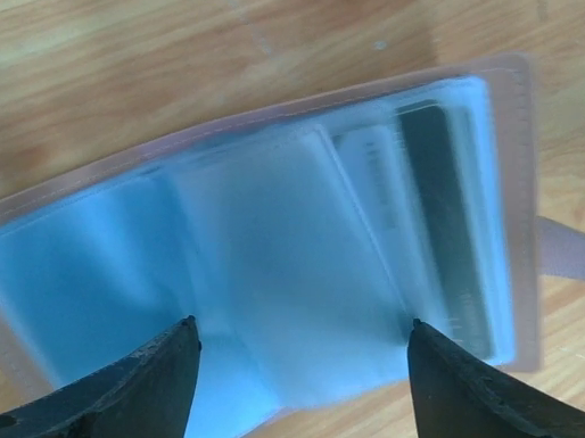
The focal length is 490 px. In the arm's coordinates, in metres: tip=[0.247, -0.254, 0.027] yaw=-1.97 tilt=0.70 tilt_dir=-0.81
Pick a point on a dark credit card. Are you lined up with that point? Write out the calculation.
Dark credit card: at (442, 213)
Going straight down, the gripper lands at: (302, 331)
Offset right in the image ≈ 0.032 m
Offset up in the image ≈ 0.038 m
Image right, in the arm's axes = (cos(yaw), sin(yaw)) = (cos(-1.97), sin(-1.97)) = (-0.389, -0.921)
Image up, in the arm's axes = (-sin(yaw), cos(yaw)) = (0.921, -0.389)
Move = offset right × image right + offset up × image up = 0.032 × (-0.389, -0.921) + 0.038 × (0.921, -0.389) = (0.023, -0.044) m
New position = tip + move = (0.247, -0.254) + (0.023, -0.044) = (0.270, -0.298) m
Distance to move = √(0.023² + (-0.044)²) = 0.050 m
Lined up (within 0.02 m)? 0.050 ≥ 0.02, so no
